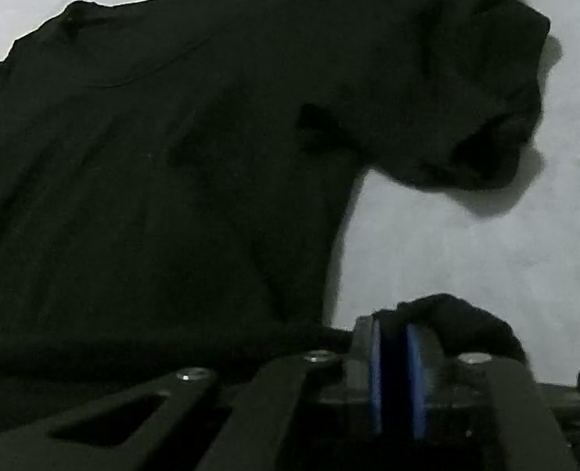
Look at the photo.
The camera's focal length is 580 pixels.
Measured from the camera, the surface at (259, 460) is 0.069 m away.
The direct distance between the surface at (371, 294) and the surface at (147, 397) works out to 0.105 m.
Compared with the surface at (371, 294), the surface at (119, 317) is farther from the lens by 0.035 m.
